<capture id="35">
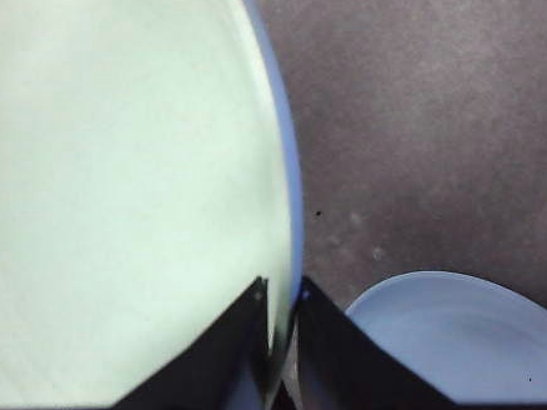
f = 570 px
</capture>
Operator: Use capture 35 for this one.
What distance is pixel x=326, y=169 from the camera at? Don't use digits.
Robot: thirty-eight centimetres
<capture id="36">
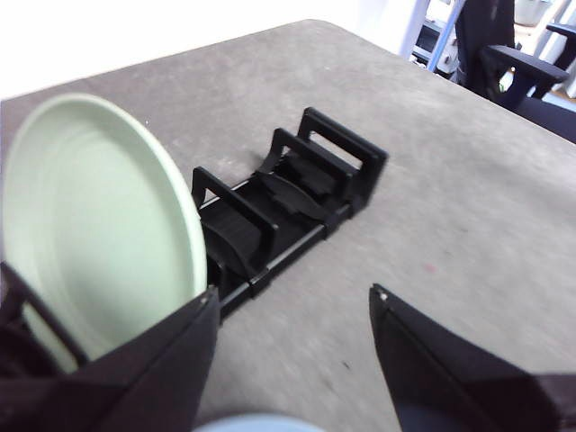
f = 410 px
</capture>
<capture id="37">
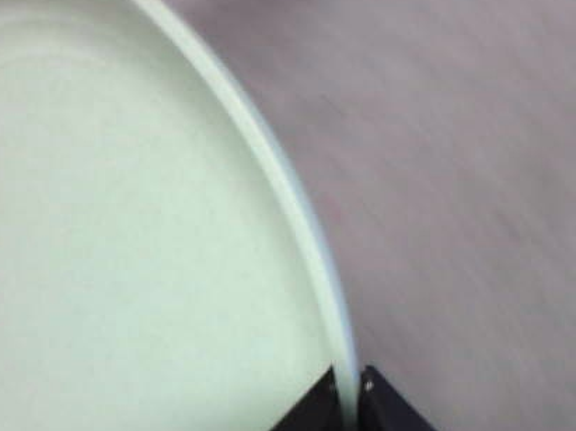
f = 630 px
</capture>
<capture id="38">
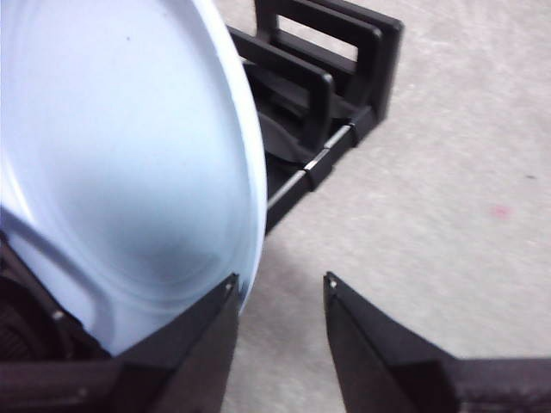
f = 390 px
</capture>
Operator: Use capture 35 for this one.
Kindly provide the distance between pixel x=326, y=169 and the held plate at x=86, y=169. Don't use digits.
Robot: twenty-two centimetres
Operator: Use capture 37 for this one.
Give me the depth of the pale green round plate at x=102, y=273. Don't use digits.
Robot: sixteen centimetres
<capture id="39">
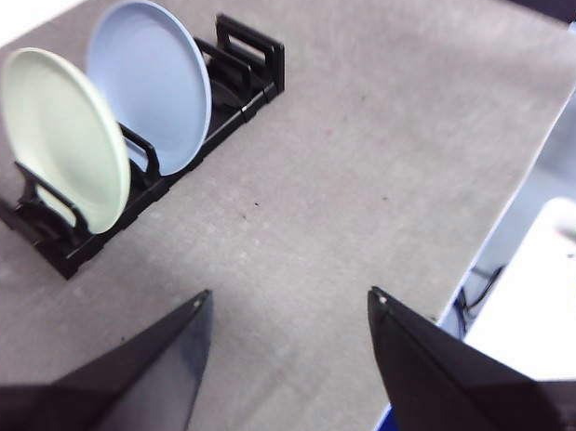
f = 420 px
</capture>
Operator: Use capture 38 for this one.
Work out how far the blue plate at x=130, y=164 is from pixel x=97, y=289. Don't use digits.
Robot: seven centimetres
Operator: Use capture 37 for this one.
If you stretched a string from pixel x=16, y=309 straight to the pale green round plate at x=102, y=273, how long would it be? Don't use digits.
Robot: three centimetres
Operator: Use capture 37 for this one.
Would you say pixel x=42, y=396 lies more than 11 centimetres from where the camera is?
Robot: yes
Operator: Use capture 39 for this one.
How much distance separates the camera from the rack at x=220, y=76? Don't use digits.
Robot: sixty-four centimetres
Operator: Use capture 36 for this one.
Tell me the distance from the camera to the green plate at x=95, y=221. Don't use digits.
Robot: twenty-eight centimetres
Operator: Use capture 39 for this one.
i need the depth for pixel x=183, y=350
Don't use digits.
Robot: ten centimetres
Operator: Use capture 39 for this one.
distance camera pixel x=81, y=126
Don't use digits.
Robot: forty-four centimetres
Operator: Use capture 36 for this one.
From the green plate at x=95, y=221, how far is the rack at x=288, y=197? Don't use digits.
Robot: twenty-two centimetres
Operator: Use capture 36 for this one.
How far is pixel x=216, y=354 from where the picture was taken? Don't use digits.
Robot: thirty-four centimetres
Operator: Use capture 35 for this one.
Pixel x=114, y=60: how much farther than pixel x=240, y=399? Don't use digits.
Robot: seven centimetres
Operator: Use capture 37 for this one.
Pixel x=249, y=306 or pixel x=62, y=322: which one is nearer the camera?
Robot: pixel x=249, y=306
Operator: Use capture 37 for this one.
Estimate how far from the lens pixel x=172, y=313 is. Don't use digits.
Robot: sixteen centimetres
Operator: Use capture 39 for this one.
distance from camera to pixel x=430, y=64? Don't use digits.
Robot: sixty-nine centimetres
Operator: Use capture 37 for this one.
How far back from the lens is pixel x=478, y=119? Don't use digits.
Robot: forty-one centimetres
